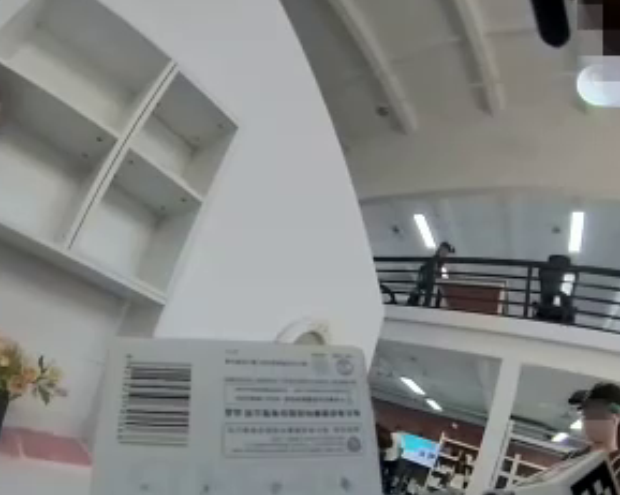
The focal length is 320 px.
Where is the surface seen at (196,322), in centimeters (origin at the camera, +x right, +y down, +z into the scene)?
(-42.6, 27.0, 115.0)

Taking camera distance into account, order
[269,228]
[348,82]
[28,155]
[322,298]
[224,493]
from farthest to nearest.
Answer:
1. [348,82]
2. [322,298]
3. [269,228]
4. [28,155]
5. [224,493]

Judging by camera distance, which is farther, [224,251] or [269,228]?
[269,228]

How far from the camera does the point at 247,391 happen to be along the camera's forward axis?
8.9 cm

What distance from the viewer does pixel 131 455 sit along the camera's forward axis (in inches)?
2.73

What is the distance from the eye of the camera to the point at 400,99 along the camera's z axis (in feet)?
18.814

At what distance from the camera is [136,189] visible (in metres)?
0.954

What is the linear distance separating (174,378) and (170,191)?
937 mm

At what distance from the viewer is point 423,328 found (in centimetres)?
422.6

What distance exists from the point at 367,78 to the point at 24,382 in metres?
6.265

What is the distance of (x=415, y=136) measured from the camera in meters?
6.101

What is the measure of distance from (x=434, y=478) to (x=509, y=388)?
3.682 m

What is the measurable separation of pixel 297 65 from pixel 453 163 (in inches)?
170.81

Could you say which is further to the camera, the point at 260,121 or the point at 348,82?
the point at 348,82

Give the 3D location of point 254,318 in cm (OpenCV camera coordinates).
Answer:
(-24.5, 30.8, 141.2)

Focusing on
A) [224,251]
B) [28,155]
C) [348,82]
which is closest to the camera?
[28,155]

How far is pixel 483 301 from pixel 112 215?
443.8 centimetres

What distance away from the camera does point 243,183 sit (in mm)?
1428

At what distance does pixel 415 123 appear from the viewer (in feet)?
19.991

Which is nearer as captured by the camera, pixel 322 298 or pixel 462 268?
pixel 322 298

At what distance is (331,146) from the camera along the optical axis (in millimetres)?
2055

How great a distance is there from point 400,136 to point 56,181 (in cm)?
620.6

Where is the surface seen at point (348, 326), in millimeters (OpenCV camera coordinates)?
(264, 509, 2122)
